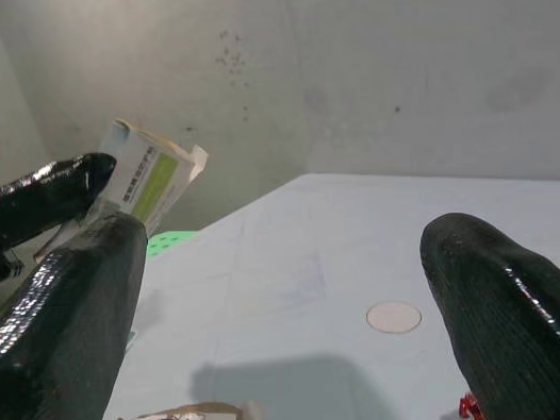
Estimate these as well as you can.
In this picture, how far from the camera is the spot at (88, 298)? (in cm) 6.6
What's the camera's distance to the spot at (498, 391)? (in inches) 2.9
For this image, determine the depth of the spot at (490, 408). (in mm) 77
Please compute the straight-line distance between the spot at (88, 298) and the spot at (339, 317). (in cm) 37.9
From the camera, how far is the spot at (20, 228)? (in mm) 231
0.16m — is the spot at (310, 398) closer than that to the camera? no
